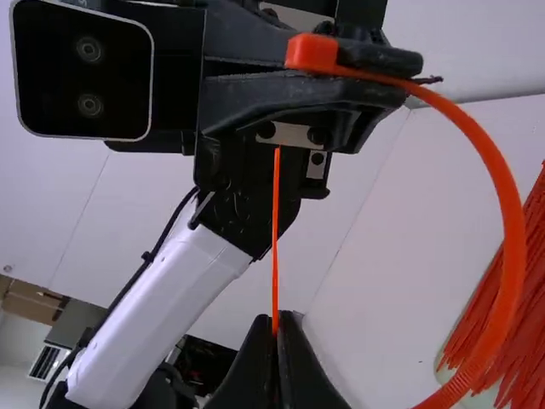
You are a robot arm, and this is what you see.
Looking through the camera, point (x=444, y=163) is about 68.6 cm away.
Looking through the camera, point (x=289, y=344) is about 7.2 cm away.
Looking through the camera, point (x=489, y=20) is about 50.5 cm away.
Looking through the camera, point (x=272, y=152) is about 14.5 cm away.
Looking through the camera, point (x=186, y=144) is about 21.2 cm away.
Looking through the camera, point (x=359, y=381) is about 63.7 cm away.
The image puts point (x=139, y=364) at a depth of 25.7 cm.
